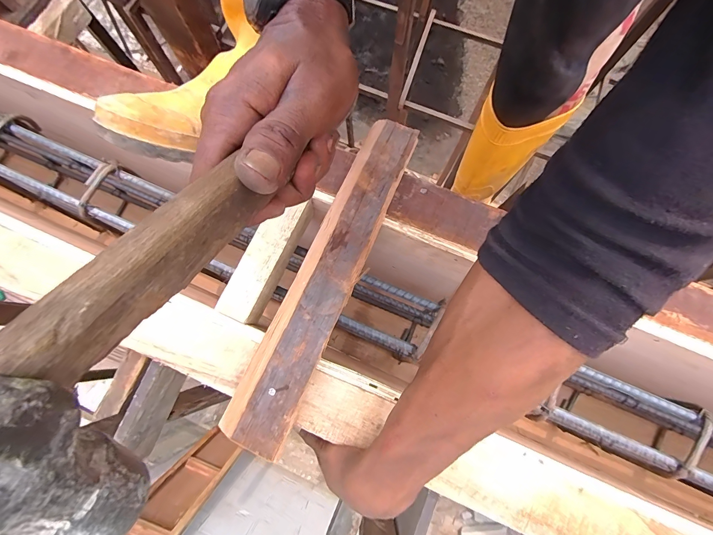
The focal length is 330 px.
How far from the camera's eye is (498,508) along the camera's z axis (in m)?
0.30

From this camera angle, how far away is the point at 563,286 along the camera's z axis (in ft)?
0.53

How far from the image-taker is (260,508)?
223.2 centimetres

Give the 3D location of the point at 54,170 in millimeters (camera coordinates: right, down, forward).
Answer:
(-618, -199, 673)

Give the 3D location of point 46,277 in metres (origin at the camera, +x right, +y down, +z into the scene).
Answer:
(-0.330, 0.010, 0.350)

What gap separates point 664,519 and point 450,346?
0.945 ft

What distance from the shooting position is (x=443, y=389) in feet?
0.68

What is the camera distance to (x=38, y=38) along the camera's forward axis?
15.83 inches

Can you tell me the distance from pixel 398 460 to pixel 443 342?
0.309 ft

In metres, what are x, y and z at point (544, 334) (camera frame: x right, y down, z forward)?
(0.095, 0.034, 0.167)

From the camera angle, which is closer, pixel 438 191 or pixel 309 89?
pixel 309 89

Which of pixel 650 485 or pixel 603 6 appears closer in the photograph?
pixel 603 6

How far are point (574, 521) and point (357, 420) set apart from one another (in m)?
0.21

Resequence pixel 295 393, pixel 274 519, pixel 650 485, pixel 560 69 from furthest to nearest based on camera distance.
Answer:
pixel 274 519 → pixel 650 485 → pixel 560 69 → pixel 295 393

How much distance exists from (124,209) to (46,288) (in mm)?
378

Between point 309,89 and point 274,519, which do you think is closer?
point 309,89

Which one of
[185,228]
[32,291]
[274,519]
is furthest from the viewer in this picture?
[274,519]

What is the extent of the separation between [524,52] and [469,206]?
22.0cm

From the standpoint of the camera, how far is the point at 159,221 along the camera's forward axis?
116 mm

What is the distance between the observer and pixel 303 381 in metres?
0.30

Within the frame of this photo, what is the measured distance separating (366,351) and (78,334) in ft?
1.80

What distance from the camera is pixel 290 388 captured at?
11.91 inches

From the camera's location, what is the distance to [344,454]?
0.967 feet
